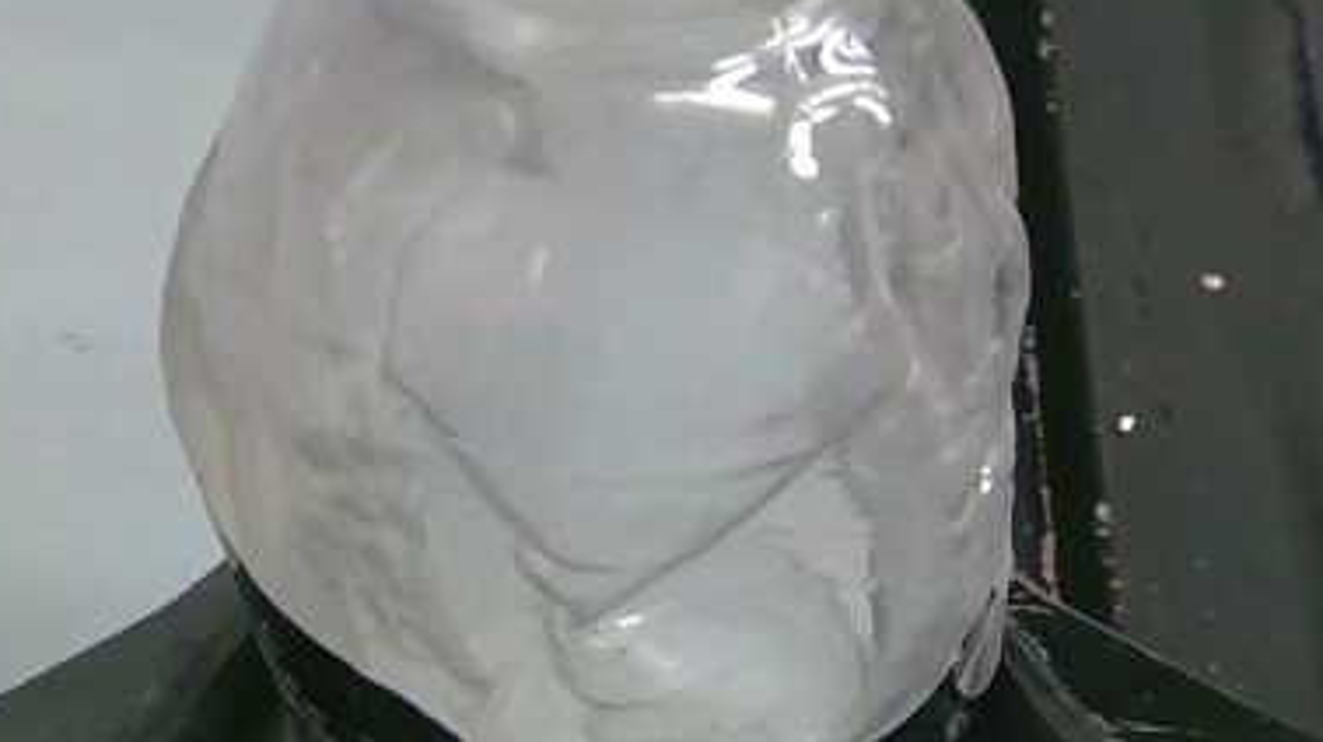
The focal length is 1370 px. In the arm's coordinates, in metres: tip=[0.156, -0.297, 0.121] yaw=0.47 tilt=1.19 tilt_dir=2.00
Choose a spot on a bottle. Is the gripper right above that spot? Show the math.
Bottle: at (600, 285)
Where the gripper would land: (621, 526)
Offset right in the picture: about -0.009 m
Offset up in the picture: about -0.002 m
Picture right, in the arm's axes = (cos(yaw), sin(yaw)) = (cos(0.47), sin(0.47)) = (0.892, 0.453)
Picture up, in the arm's axes = (-sin(yaw), cos(yaw)) = (-0.453, 0.892)
Move = offset right * picture right + offset up * picture up = -0.009 * (0.892, 0.453) + (-0.002) * (-0.453, 0.892) = (-0.007, -0.006) m
Goal = tip + move = (0.156, -0.297) + (-0.007, -0.006) = (0.149, -0.303) m
Distance to move = sqrt((-0.007)^2 + (-0.006)^2) = 0.009 m
Lined up (within 0.02 m)? 0.009 < 0.02, so yes
